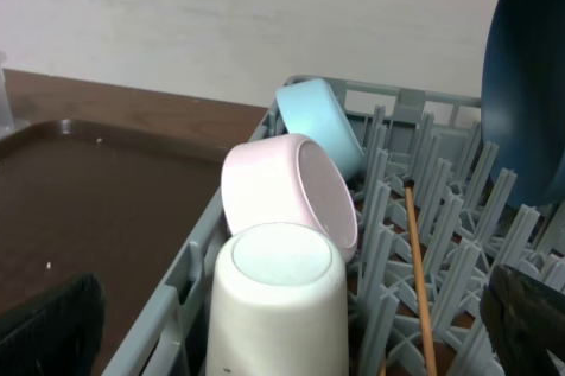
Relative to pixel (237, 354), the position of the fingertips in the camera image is higher.
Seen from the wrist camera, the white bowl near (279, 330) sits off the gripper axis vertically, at 4.8 cm down.
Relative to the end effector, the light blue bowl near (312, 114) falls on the right.
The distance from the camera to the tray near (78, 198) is 39.0 cm.
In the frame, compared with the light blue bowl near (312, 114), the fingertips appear lower.
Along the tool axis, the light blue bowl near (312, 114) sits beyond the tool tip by 25.2 cm.
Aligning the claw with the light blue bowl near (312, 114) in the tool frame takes 2.0 cm right and 3.2 cm down.
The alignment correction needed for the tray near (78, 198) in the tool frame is 21.4 cm left and 12.6 cm down.
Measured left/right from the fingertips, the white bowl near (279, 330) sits 0.3 cm left.
